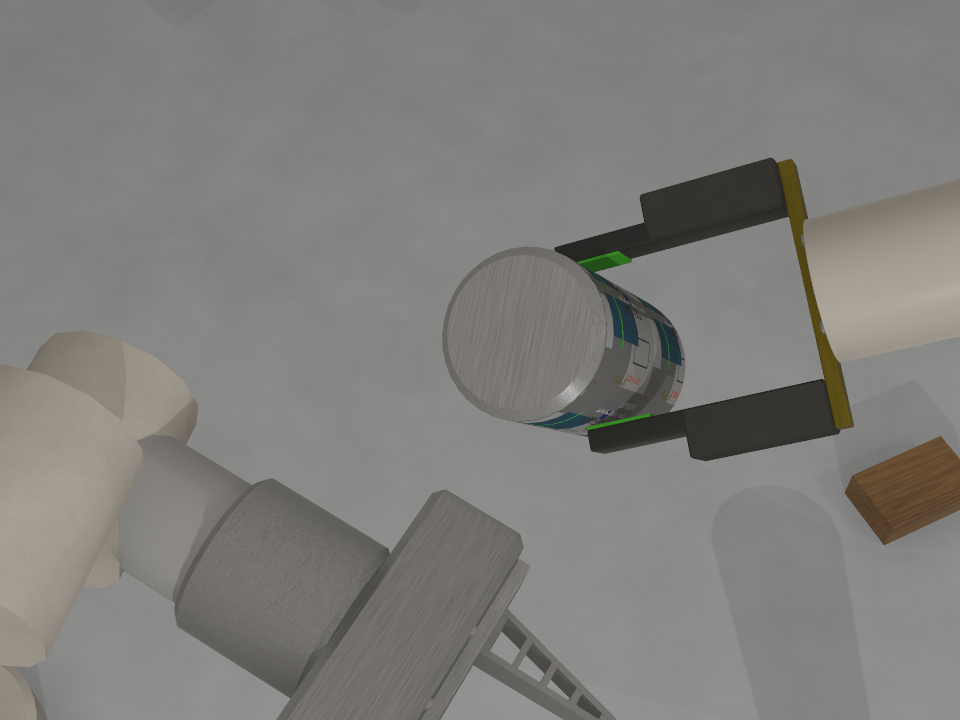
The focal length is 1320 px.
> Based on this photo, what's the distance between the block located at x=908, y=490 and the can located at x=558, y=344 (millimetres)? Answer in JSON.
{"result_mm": 409}
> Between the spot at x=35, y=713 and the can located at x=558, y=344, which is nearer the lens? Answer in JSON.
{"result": "can located at x=558, y=344"}
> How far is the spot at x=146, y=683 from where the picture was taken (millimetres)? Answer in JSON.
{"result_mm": 751}
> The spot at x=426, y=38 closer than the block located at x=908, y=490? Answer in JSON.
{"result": false}
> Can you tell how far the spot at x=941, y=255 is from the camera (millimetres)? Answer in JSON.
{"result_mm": 467}
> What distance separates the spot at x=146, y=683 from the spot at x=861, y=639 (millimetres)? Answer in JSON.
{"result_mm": 413}
